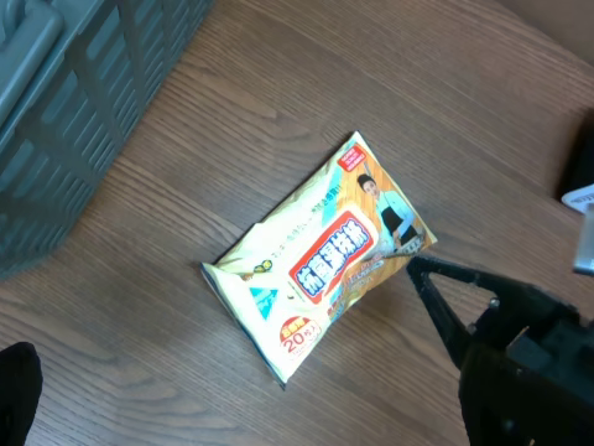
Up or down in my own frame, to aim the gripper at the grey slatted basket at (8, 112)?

It's up in the gripper's frame.

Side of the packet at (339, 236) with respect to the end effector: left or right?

From what I can see, right.

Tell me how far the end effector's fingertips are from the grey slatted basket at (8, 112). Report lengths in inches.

My estimate: 4.5 inches.

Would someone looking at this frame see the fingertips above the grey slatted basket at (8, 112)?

No.

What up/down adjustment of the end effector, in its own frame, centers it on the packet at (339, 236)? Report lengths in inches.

The gripper should go 4.0 inches down.

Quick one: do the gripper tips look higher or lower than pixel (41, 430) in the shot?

The gripper tips are higher in the shot.

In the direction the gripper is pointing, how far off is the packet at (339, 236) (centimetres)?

26.2 centimetres from the fingertips.

